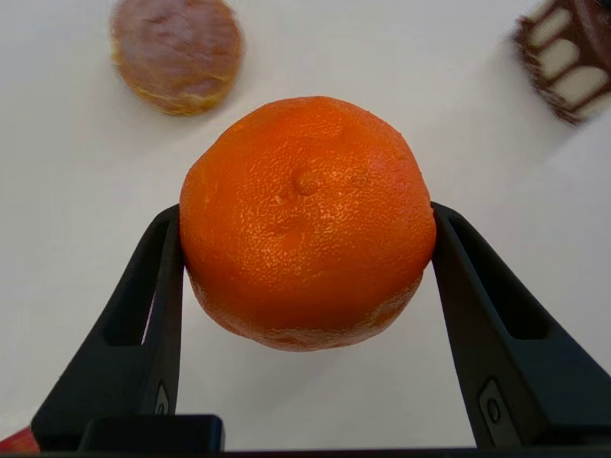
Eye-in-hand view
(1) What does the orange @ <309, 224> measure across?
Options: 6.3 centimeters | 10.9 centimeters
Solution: 6.3 centimeters
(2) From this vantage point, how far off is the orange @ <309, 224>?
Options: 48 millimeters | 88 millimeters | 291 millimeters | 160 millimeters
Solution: 88 millimeters
